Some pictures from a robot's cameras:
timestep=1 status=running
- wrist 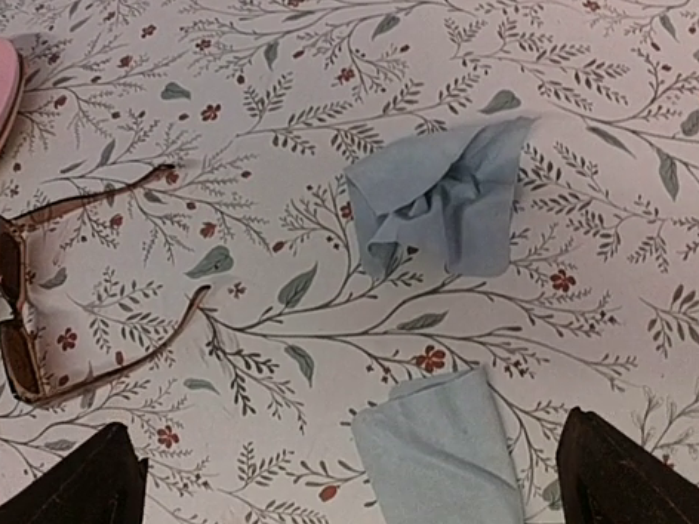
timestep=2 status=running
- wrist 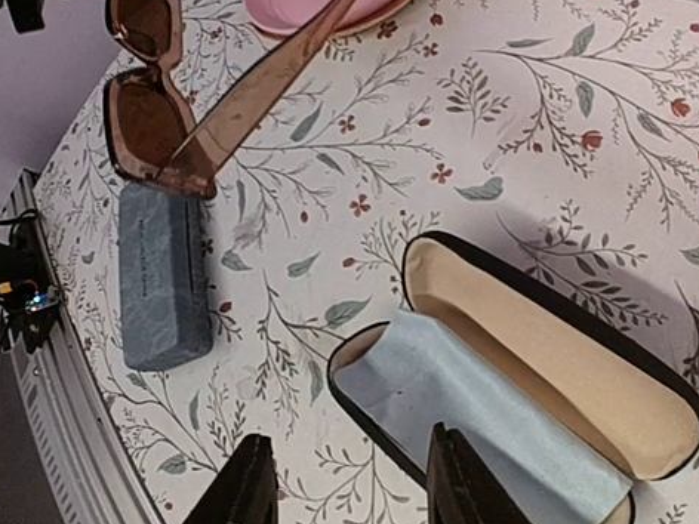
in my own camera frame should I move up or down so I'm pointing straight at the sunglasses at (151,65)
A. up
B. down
A.
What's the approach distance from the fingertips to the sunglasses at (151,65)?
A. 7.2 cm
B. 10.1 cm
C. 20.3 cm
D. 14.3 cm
D.
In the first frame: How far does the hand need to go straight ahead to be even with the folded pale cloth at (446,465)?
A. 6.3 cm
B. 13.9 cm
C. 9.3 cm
C.
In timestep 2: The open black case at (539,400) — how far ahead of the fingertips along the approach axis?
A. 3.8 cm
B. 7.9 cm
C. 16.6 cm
B.
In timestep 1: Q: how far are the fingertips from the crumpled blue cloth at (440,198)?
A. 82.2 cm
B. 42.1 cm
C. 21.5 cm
C.
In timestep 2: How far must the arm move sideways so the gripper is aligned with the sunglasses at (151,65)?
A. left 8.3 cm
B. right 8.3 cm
A.
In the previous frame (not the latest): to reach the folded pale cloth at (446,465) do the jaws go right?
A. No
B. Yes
B.
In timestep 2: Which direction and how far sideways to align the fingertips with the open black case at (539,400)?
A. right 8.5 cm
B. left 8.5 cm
A.
